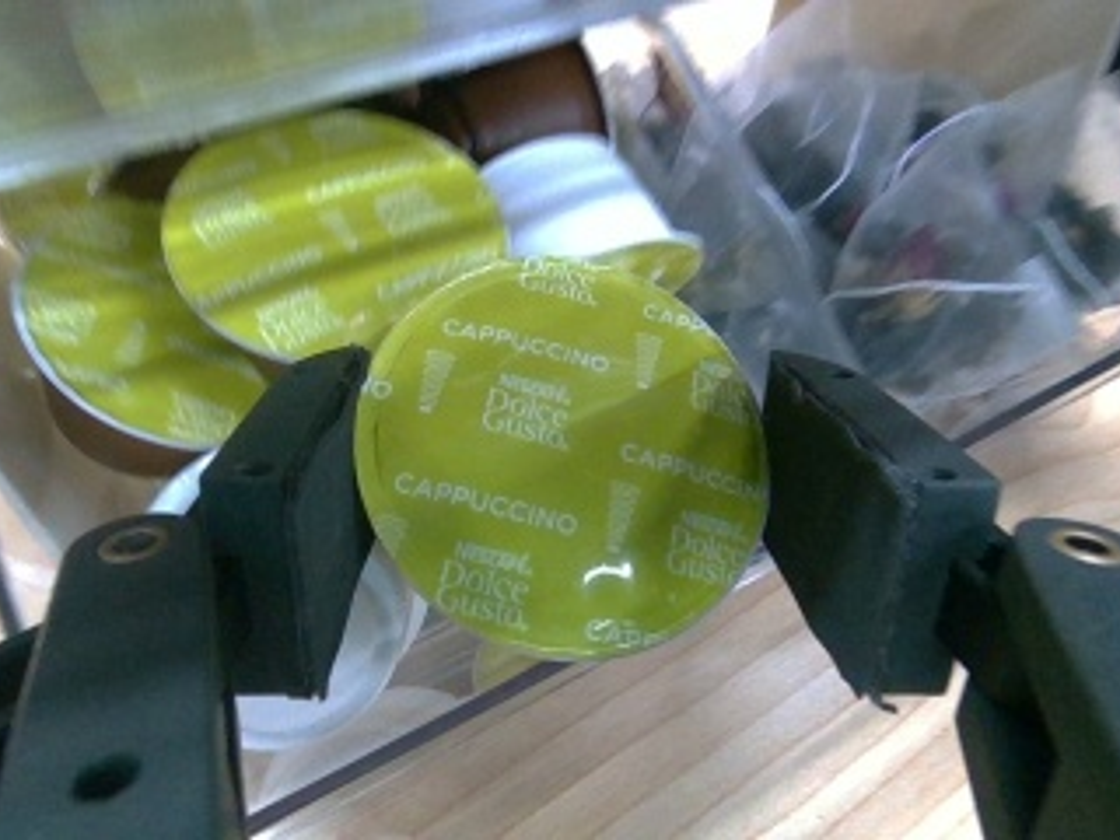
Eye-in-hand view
The distance from the camera to the green-lidded cappuccino capsule at (547, 411) is 3.4 inches.
Side to side, the width of the green-lidded cappuccino capsule at (547, 411) is about 1.9 inches.
